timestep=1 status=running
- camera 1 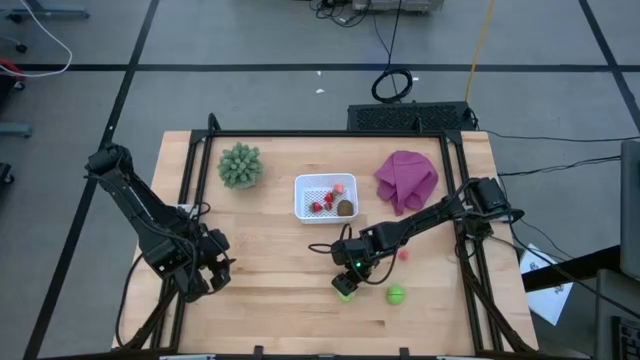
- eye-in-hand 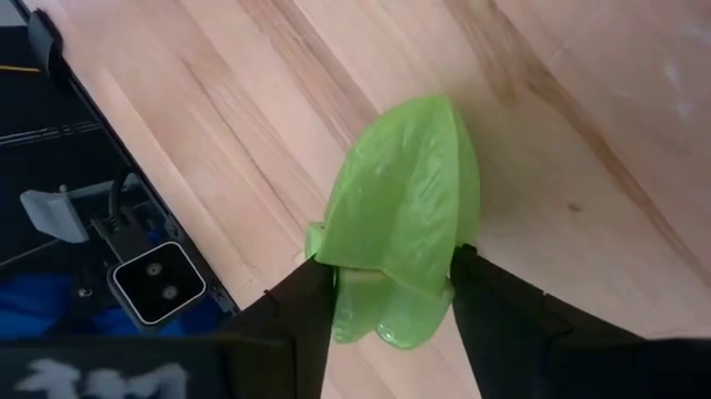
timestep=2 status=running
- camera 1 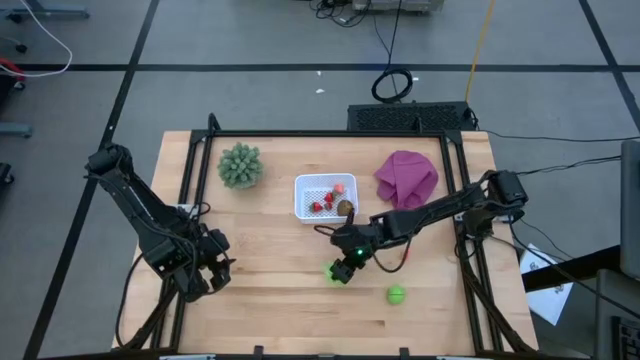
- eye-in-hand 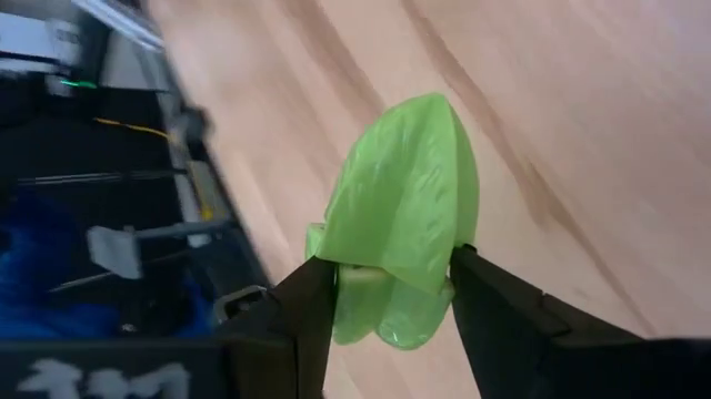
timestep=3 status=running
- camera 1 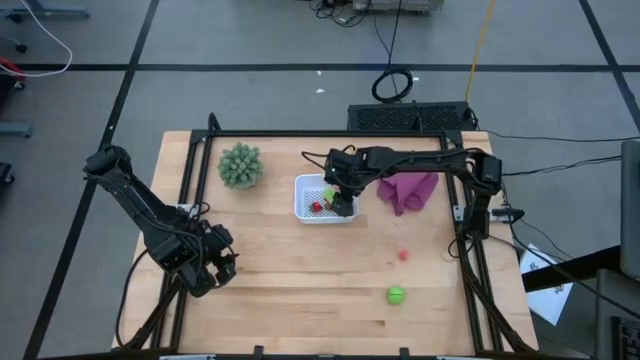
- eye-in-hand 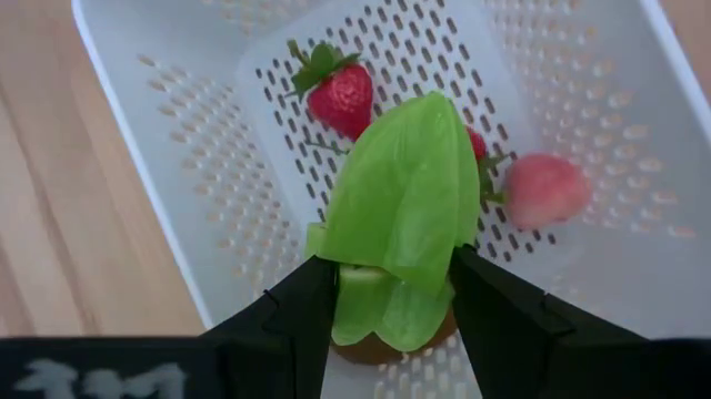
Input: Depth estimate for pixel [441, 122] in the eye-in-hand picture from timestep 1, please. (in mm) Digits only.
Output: 90
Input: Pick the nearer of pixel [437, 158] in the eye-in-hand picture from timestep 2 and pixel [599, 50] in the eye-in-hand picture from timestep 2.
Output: pixel [437, 158] in the eye-in-hand picture from timestep 2
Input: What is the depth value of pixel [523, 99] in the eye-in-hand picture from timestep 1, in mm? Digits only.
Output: 92
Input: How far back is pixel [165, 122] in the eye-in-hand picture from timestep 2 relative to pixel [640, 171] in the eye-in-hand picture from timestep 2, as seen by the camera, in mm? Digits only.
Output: 1983
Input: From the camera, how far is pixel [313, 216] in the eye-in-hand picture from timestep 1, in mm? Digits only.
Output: 151
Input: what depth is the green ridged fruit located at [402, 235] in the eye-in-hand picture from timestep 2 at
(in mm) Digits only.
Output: 93
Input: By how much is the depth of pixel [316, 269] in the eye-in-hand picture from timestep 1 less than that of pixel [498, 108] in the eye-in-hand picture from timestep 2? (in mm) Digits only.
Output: 83
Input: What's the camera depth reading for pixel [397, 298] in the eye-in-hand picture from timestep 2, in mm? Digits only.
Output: 100
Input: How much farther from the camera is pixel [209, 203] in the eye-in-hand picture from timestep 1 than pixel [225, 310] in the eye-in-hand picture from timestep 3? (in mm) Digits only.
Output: 69
